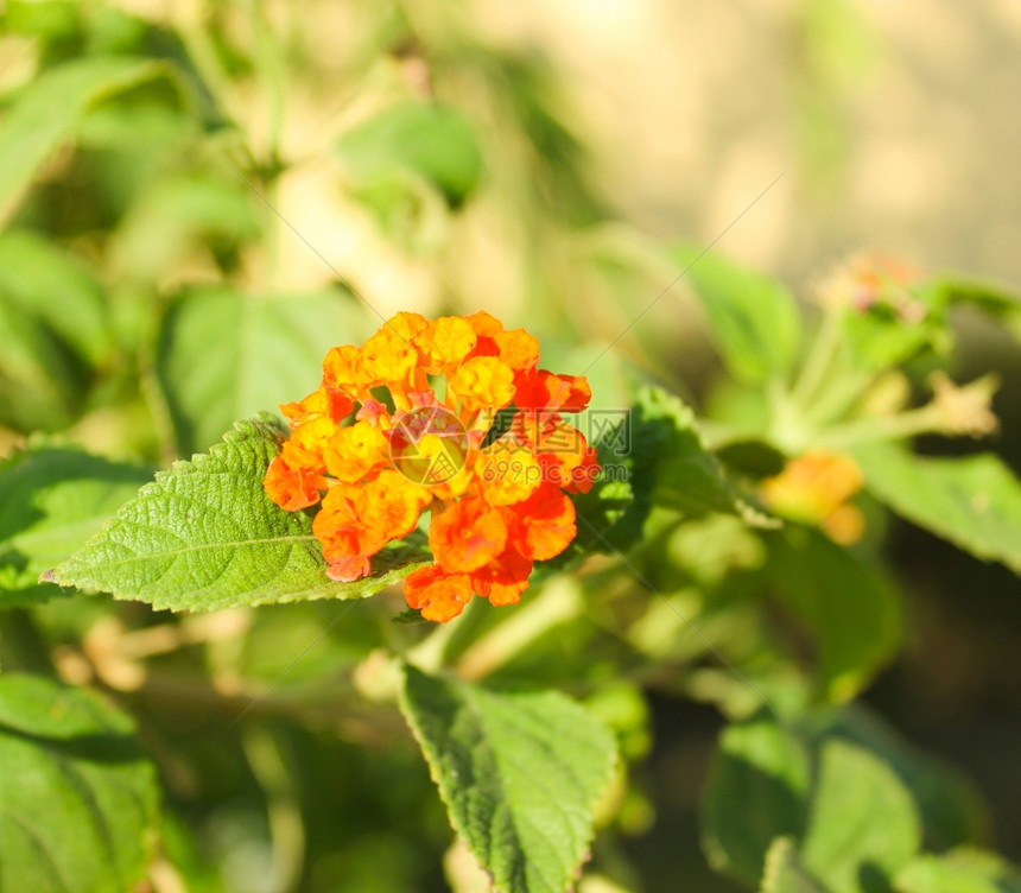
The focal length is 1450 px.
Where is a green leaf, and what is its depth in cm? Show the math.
Position in the image: (219, 538)
Endpoints: (48, 577), (414, 549)
Size in pixels = √((414 - 48)² + (577 - 549)²) = 367 px
Actual size ≈ 4.0 cm
Depth = focal length · actual size / size in pixels = 1450 · 4.0 / 367 = 15.8 cm
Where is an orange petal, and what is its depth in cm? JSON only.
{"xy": [467, 534], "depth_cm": 15.8}
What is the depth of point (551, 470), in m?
0.162
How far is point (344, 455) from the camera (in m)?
0.158
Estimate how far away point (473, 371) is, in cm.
16.2
